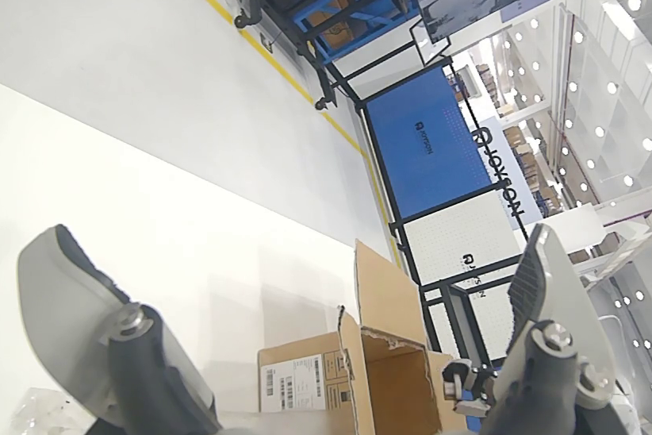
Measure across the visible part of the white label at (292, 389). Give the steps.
Actual span ≈ 5.8 cm
Edges: (291, 361), (293, 410)
Span in pixels = √((293 − 291)² + (410 − 361)²) = 49 px
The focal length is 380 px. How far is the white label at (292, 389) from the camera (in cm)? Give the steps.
Distance from the camera = focal length × actual span / span in pixels = 380 × 5.8 / 49 = 45.0 cm
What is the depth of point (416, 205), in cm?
374.1
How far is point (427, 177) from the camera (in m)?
3.768
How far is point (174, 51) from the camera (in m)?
1.701
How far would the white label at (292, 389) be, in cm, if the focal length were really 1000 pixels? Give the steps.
Distance from the camera = focal length × actual span / span in pixels = 1000 × 5.8 / 49 = 118.4 cm
